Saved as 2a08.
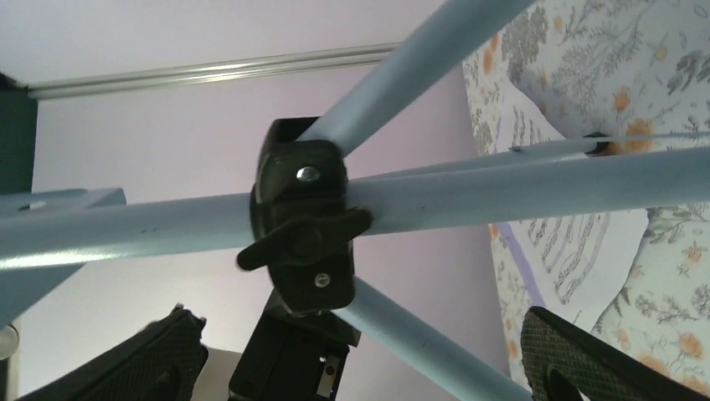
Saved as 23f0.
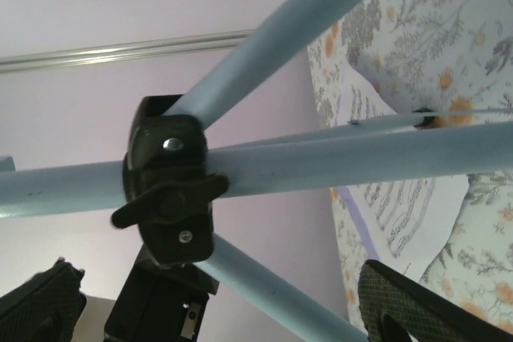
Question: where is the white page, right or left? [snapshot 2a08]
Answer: right

